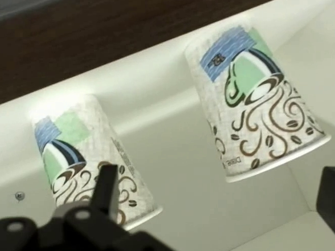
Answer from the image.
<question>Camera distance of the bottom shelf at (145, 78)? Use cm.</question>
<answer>Maybe 34.0 centimetres.</answer>
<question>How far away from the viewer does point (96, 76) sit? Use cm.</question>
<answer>The camera is 27.5 centimetres from point (96, 76).</answer>
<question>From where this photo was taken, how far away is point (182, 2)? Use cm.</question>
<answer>28.0 centimetres from the camera.</answer>
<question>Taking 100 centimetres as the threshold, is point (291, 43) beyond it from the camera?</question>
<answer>No.</answer>
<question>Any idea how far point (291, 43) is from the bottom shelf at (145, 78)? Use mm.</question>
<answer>225 millimetres or so.</answer>
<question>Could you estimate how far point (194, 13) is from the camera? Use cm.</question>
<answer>Close to 28.0 centimetres.</answer>
